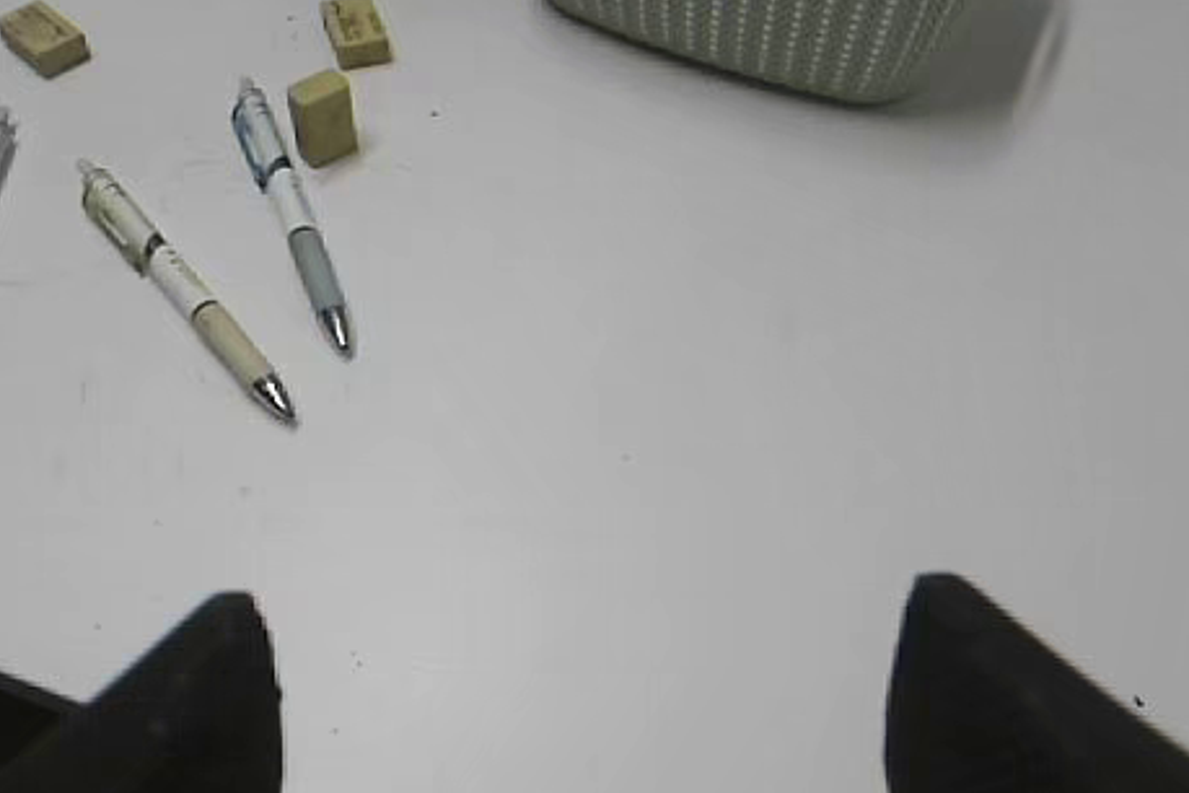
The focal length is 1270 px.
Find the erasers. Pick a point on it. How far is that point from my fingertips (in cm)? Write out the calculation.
Where the fingertips would meet: pixel (591, 685), depth ~ 12.1 cm
Erasers: pixel (42, 34), depth ~ 50.9 cm
Ahead = object depth - fingertip depth = 50.9 - 12.1 = 38.8 cm
Right of the fingertips ~ -22.2 cm
Down from the fingertips ~ -17.8 cm
Straight-line distance = sqrt(ahead**2 + right**2 + down**2) = sqrt(38.8**2 + (-22.2)**2 + (-17.8)**2) = 48.1 cm
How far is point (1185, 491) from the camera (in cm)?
40.7
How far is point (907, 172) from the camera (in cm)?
49.7
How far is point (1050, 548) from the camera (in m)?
0.393
